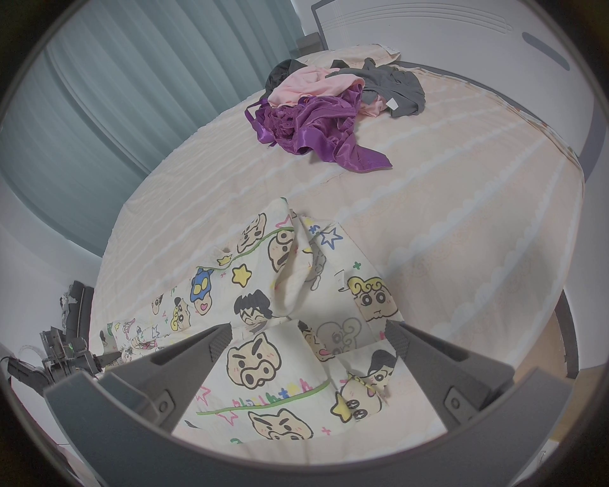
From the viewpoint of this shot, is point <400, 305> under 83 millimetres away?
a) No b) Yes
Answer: a) No
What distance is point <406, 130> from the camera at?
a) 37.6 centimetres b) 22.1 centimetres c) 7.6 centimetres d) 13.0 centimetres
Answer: b) 22.1 centimetres
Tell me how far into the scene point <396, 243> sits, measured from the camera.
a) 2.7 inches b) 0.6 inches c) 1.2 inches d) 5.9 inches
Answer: d) 5.9 inches
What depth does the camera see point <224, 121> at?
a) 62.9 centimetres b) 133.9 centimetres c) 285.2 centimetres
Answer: a) 62.9 centimetres
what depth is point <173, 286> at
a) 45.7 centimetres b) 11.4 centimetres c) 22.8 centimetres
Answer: c) 22.8 centimetres
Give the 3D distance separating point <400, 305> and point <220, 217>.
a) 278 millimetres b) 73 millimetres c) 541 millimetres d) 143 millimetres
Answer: a) 278 millimetres
